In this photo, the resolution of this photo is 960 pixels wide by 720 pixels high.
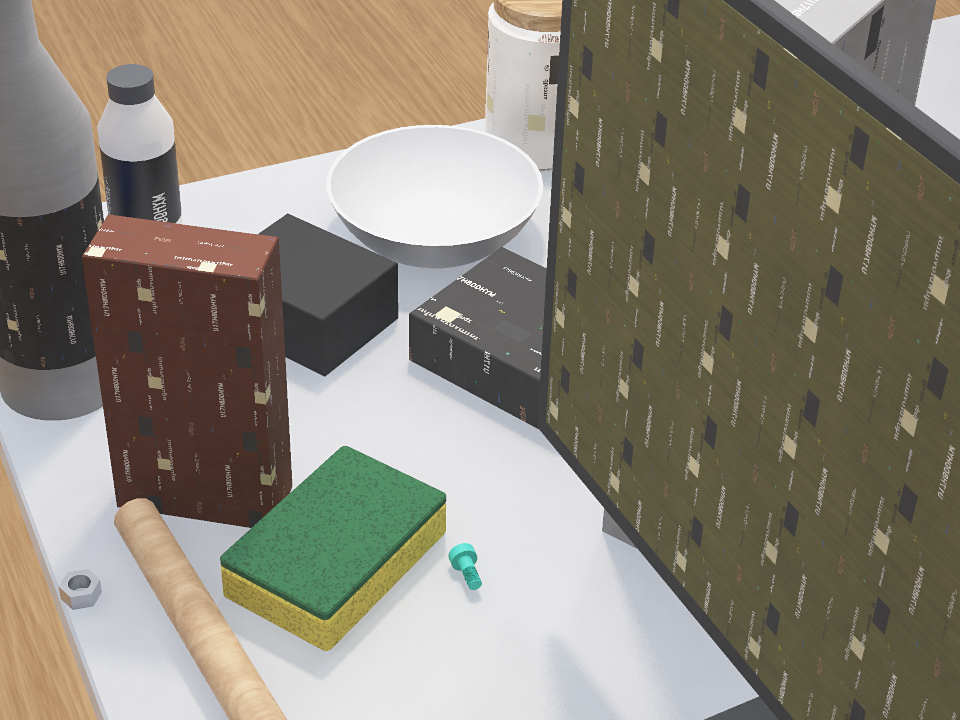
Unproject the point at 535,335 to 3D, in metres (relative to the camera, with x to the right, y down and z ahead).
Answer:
(0.034, -0.015, 1.122)

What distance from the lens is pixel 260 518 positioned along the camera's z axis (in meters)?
1.033

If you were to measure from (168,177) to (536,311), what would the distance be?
27.2 centimetres

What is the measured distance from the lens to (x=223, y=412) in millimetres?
987

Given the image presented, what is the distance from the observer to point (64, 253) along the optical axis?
3.403ft

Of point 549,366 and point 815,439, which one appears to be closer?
point 815,439

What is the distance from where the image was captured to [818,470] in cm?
72.3

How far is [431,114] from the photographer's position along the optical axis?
2.563 meters

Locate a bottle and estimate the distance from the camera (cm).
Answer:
(138, 149), 119.3 cm

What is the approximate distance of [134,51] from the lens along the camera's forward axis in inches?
105.48

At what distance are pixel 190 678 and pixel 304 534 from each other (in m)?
0.099

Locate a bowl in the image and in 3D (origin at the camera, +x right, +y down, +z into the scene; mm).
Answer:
(434, 194), at (-32, -117, 1294)

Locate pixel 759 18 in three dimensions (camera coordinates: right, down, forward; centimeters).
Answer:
(10.3, -12.6, 67.2)

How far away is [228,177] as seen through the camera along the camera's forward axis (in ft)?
4.325

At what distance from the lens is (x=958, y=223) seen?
1.975 ft

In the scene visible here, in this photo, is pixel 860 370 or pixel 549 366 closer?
pixel 860 370

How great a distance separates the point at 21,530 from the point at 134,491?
0.918 meters

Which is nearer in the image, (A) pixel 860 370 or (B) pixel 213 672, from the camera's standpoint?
(A) pixel 860 370

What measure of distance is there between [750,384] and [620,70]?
0.145m
